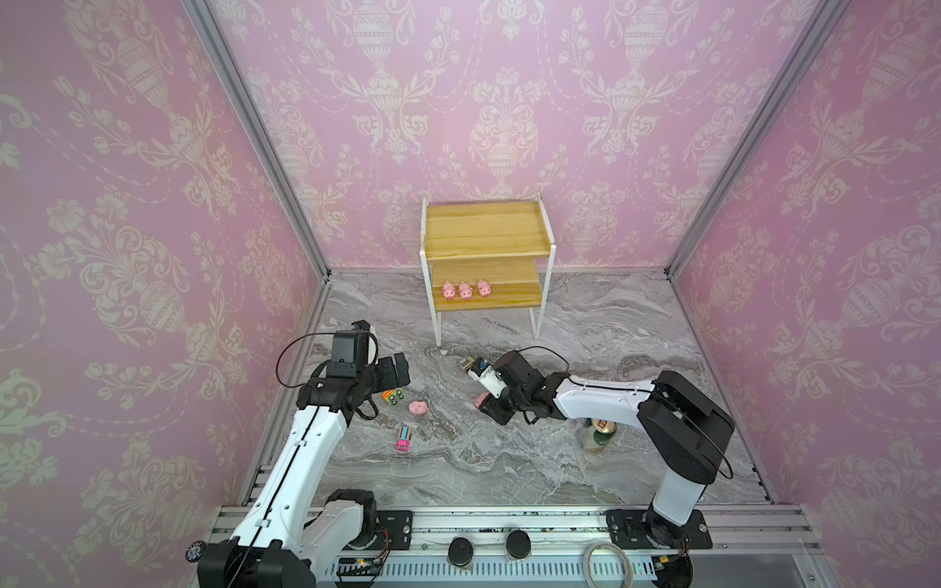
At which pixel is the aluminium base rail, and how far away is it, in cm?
(462, 527), 76.9 cm
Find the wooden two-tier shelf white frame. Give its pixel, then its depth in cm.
(475, 256), 80.3 cm
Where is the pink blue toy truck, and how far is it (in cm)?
(404, 434), 85.3 cm
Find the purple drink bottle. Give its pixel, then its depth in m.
(200, 554), 0.383 m
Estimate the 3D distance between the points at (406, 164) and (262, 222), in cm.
40.2
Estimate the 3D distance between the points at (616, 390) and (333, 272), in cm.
104.6
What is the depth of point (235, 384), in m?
0.836
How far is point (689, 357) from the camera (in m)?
1.029
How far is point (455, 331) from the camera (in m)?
1.082
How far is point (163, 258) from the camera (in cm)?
64.7
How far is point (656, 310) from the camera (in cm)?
113.2
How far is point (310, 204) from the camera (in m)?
1.077
